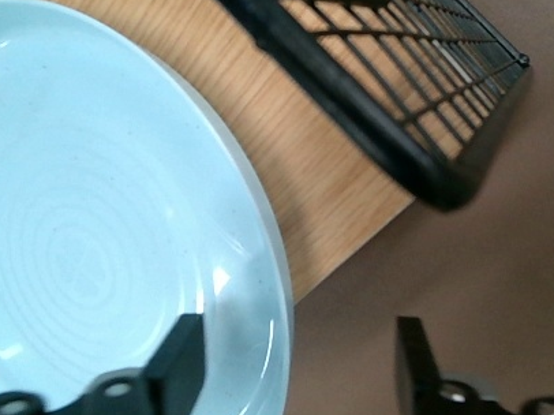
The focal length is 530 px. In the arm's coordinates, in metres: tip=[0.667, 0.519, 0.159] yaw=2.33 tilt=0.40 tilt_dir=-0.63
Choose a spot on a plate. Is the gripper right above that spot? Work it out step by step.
Plate: pixel (81, 202)
Where the gripper would land: (303, 343)
Gap right in the image ≈ -0.081 m
Gap up in the image ≈ 0.040 m
Image right, in the arm's axes = (cos(yaw), sin(yaw)) = (cos(2.33), sin(2.33)) = (-0.688, 0.725)
Image up, in the arm's axes = (-sin(yaw), cos(yaw)) = (-0.725, -0.688)
Move = gap right · image right + gap up · image up = -0.081 · (-0.688, 0.725) + 0.040 · (-0.725, -0.688) = (0.027, -0.086) m
New position = tip + move = (0.667, 0.519) + (0.027, -0.086) = (0.694, 0.433) m
Distance to move = √(0.027² + (-0.086)²) = 0.090 m
Lined up (within 0.02 m)? 0.090 ≥ 0.02, so no
